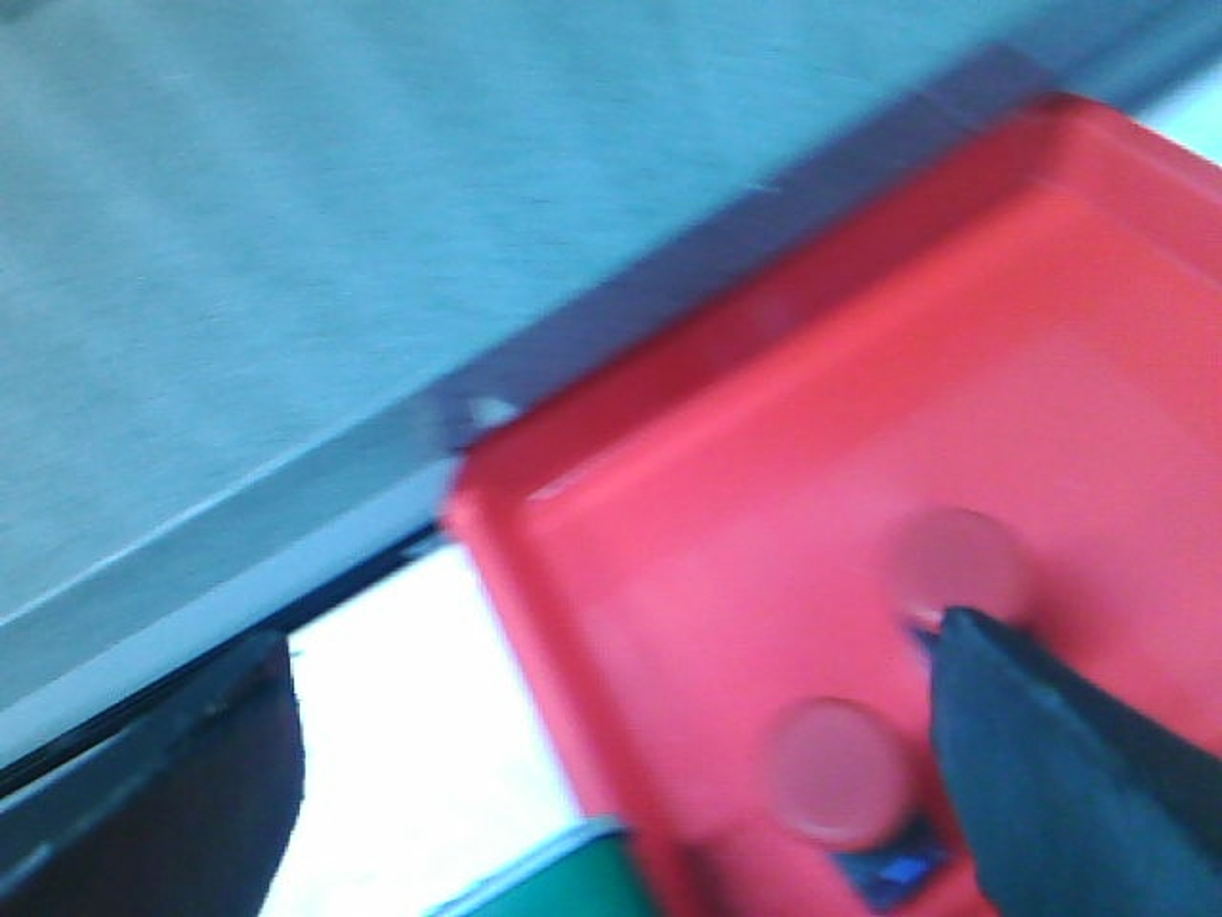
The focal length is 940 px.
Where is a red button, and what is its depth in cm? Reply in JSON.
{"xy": [837, 763], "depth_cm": 23.8}
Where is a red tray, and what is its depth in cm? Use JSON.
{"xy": [995, 344], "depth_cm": 37.8}
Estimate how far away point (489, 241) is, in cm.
37.9
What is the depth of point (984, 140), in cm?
37.2
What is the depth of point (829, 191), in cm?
35.6
